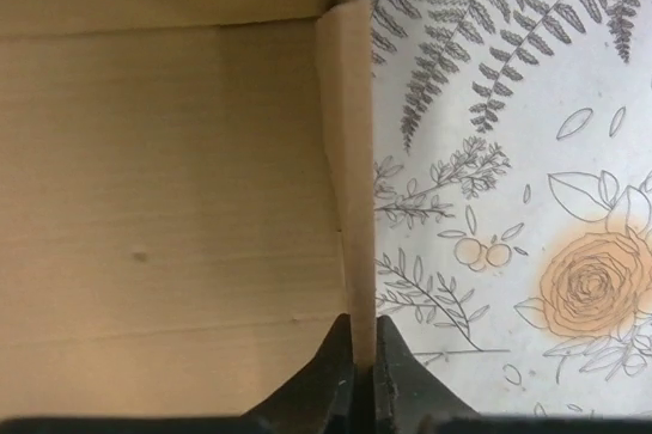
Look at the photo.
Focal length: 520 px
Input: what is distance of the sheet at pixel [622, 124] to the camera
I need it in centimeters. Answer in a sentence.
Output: I'd estimate 15.5 cm.
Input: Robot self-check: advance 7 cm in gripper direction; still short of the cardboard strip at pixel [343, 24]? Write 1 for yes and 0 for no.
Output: 0
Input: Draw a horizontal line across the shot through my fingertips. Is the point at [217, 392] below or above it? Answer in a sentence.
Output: The point at [217, 392] appears below the fingertips in the shot.
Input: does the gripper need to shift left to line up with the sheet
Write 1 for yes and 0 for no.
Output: 0
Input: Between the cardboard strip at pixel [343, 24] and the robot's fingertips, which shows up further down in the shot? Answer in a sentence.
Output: In the shot, the robot's fingertips appear further down.
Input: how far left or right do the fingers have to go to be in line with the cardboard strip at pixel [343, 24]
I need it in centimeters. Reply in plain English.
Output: 0.5 cm to the left to line up with the cardboard strip at pixel [343, 24].
